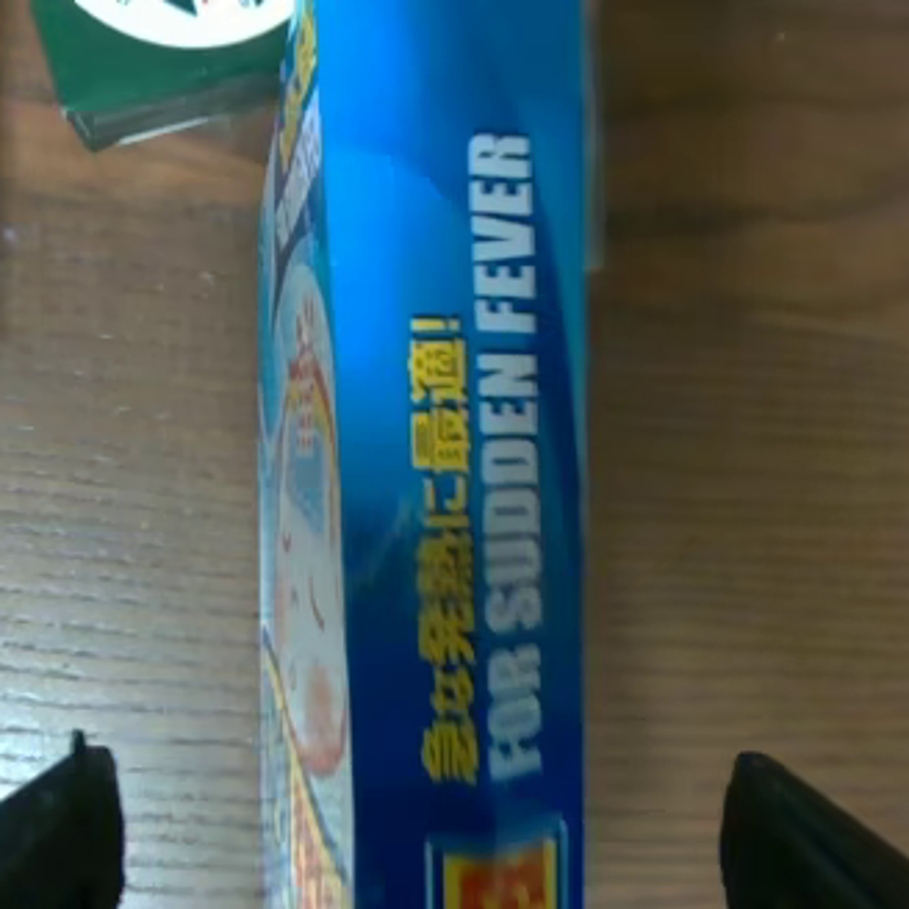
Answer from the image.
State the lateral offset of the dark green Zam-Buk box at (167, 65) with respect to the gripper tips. Should be 4.3 cm to the left.
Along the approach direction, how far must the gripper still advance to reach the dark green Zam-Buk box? Still 9.4 cm.
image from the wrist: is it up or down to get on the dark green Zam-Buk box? Looks like up.
